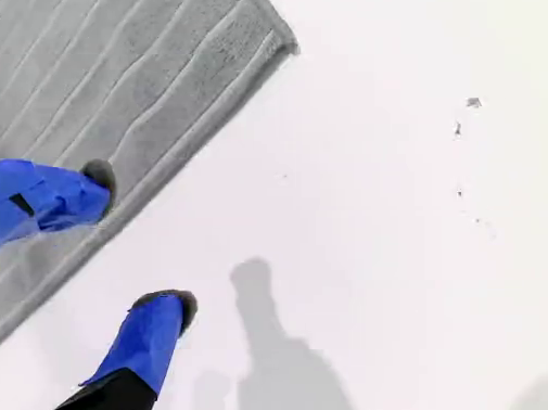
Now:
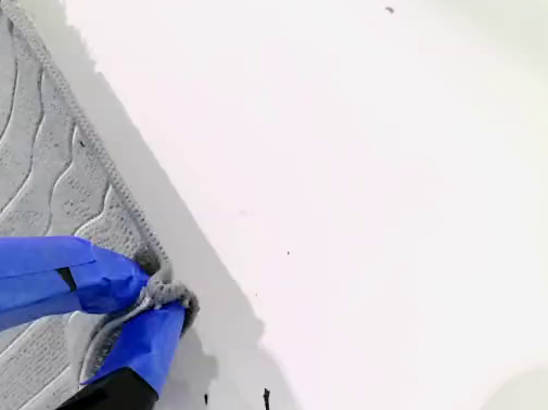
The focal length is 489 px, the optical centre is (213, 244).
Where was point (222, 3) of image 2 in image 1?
out of view
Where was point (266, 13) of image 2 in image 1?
out of view
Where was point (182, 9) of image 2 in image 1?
out of view
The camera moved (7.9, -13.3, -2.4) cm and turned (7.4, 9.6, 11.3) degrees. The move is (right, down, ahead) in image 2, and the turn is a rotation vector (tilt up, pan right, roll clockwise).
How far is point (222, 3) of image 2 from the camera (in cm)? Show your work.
In image 1: out of view, so can't triangulate
Depth ≈ 17.0 cm
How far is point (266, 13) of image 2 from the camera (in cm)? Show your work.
In image 1: out of view, so can't triangulate
Depth ≈ 16.4 cm
